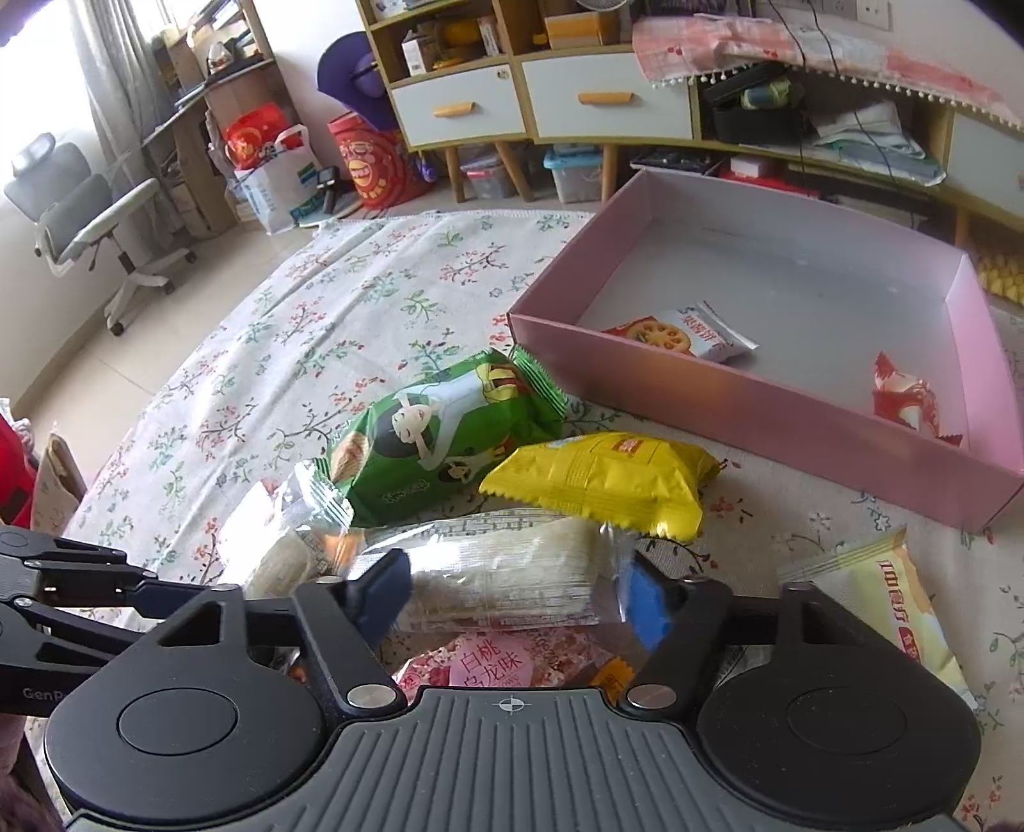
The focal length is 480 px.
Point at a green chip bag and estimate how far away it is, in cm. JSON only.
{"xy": [434, 441], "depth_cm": 18.4}
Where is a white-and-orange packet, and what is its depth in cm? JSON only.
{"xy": [686, 333], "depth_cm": 22.5}
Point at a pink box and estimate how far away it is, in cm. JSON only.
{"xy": [736, 390], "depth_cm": 17.2}
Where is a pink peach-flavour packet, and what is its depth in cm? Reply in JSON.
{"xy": [491, 665], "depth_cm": 13.9}
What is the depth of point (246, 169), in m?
1.323
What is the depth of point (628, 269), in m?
0.292
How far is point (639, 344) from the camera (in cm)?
18.6
